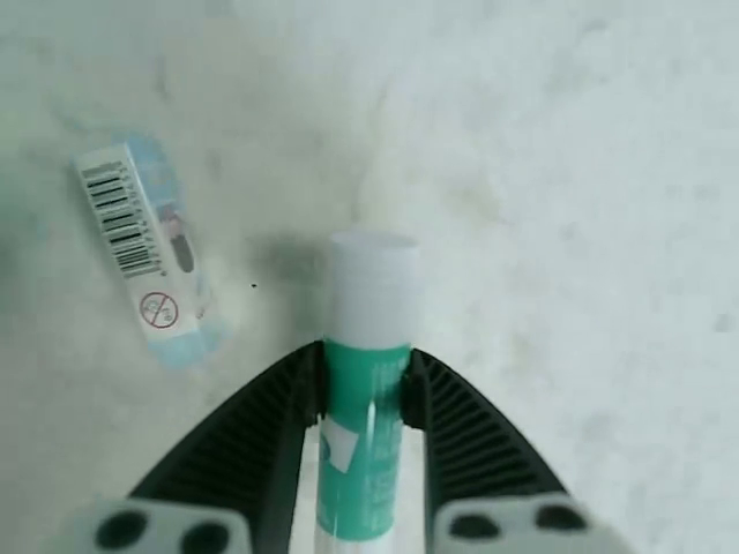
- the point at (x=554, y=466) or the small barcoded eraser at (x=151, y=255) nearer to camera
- the small barcoded eraser at (x=151, y=255)
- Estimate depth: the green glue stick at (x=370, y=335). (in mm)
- 120 mm
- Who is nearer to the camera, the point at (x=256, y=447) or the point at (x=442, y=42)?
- the point at (x=256, y=447)
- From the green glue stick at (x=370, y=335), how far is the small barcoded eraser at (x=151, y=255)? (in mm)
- 60 mm
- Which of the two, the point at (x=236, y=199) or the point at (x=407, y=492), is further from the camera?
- the point at (x=407, y=492)
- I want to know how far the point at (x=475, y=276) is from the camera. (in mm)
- 149 mm
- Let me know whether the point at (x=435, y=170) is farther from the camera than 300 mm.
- no
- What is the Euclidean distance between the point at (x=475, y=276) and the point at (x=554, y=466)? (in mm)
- 69 mm
